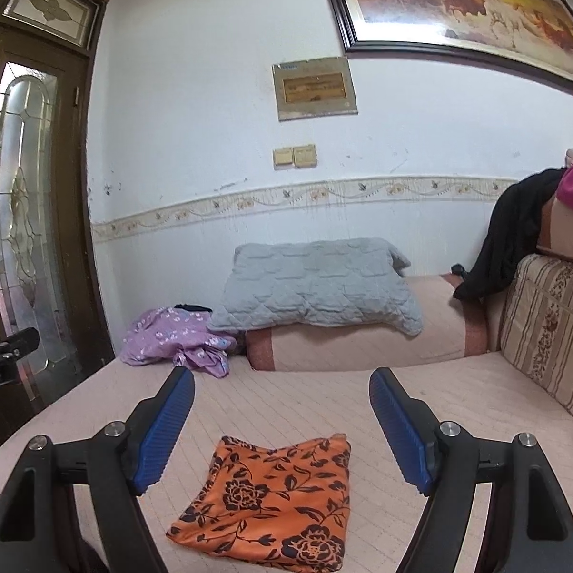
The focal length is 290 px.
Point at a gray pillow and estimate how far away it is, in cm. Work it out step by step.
Position in the image: (339, 281)
Edges: (226, 283), (408, 287)
Apparent size = sqrt((408 - 226)**2 + (287 - 283)**2) = 182 px
Real size ~ 58.3 cm
Distance = focal length * real size / apparent size = 290 * 58.3 / 182 = 92.9 cm
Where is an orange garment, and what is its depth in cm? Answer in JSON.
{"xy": [270, 507], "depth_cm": 33.5}
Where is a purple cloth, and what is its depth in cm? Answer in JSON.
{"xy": [164, 333], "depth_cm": 97.1}
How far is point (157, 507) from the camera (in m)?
0.368
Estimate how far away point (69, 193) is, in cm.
109.1
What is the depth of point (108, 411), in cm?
64.8
